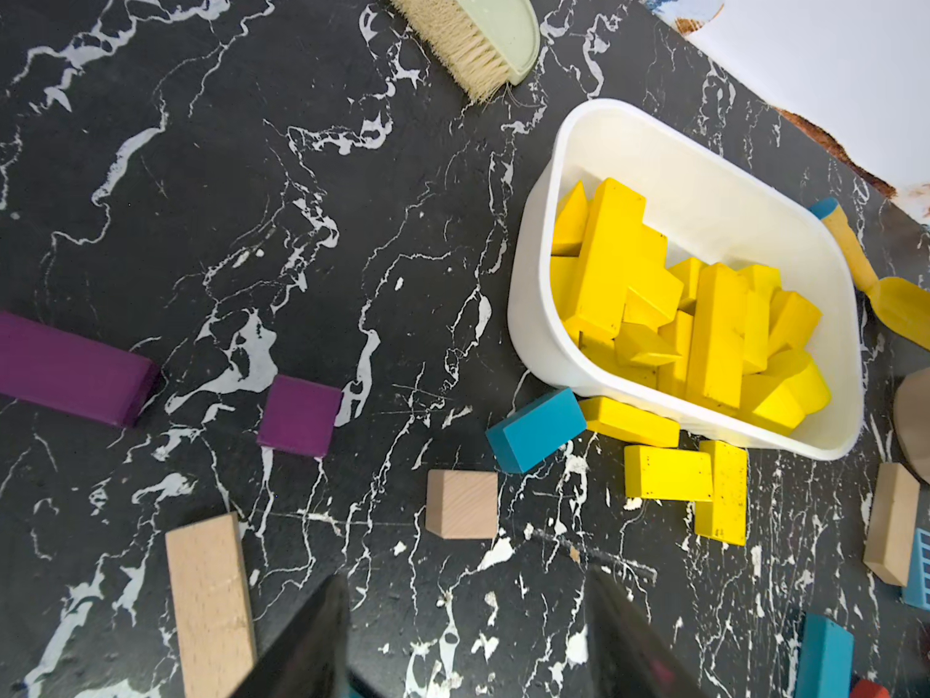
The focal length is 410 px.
Sliding the camera sideways to centre the yellow building block near [616, 420], which way should it move, left or right?
1) left
2) right
-> 2
Which side of the yellow building block near [616, 420], left or right as the camera sees it, would you poke so that it slides farther from the teal block near [825, 656]?
1) right
2) left
-> 1
If this photo were printed mirror-reversed across a two-page spread, which page would the white bin near [727, 219] be on, left or right?
1) left
2) right
-> 1
Assuming grippers parked at each side edge of the image and the closer one picks things up, will the left gripper pick up the teal block near [825, 656]?
1) no
2) yes
-> 1
